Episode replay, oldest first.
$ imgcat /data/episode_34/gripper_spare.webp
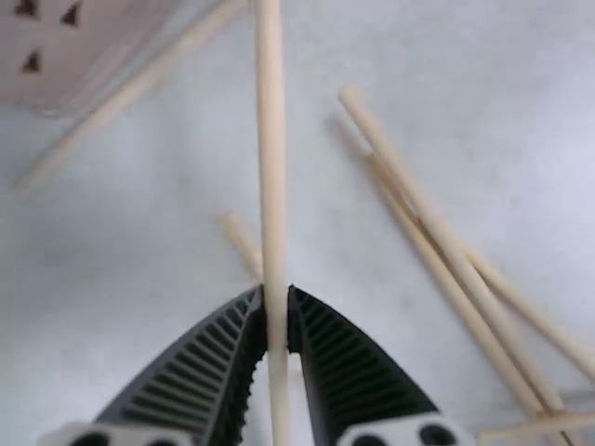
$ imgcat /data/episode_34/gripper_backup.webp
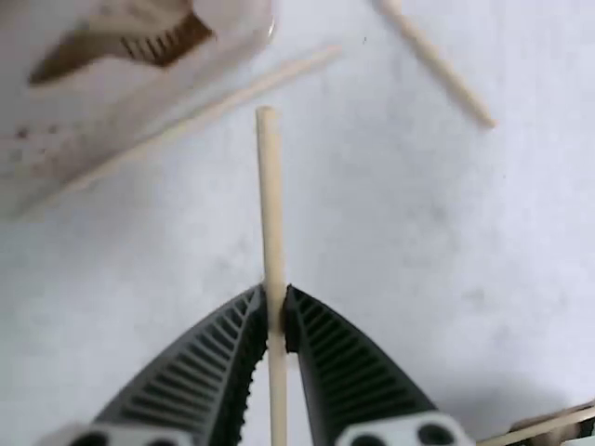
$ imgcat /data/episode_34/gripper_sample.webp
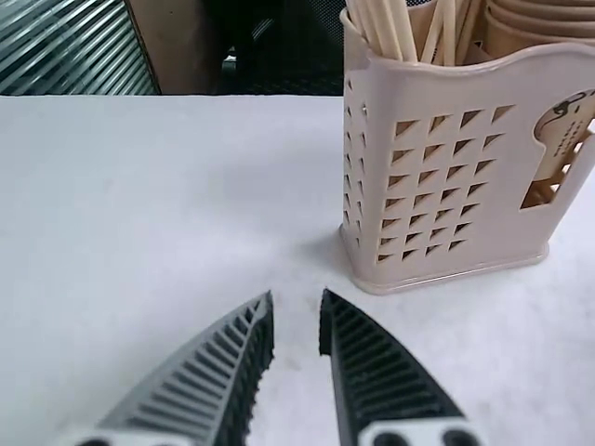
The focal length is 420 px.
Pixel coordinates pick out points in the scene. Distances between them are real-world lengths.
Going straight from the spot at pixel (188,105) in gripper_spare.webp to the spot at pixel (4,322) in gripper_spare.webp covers 11.5 centimetres.
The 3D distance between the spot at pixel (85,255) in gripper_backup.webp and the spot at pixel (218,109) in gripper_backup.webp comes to 10.6 centimetres.
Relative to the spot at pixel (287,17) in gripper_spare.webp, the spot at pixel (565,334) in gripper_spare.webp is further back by 3.4 centimetres.
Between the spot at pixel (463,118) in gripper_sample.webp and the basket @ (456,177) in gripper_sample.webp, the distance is 3.5 centimetres.
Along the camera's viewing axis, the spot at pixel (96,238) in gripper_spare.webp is 15.3 centimetres out.
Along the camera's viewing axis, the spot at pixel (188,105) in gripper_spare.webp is 13.7 centimetres out.
